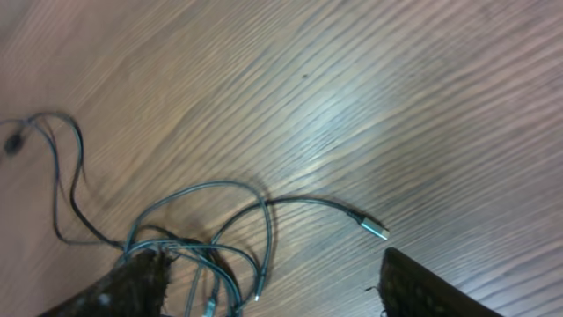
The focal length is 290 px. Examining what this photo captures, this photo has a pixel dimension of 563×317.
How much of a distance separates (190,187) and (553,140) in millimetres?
341

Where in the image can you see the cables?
[266,219]

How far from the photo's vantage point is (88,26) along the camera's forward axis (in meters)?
0.351

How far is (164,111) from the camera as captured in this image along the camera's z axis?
32.8 centimetres

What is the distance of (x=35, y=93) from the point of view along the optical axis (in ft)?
1.252

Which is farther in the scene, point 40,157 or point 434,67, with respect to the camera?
point 40,157

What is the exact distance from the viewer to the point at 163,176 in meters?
0.334

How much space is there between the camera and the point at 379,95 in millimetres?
264

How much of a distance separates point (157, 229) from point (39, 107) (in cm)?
23.8

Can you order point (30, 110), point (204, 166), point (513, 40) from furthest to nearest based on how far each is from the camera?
point (30, 110) > point (204, 166) > point (513, 40)

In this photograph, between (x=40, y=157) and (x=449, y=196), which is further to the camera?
(x=40, y=157)

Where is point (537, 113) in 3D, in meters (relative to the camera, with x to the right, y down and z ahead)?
(0.212, -0.036, 0.232)

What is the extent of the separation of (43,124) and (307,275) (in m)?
0.394

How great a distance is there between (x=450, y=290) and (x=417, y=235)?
0.221 m

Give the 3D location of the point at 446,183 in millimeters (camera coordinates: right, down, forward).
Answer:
(150, 24, 253)

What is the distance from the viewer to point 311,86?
28.1 cm

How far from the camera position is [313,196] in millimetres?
287

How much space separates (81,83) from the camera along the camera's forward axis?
35.9 cm
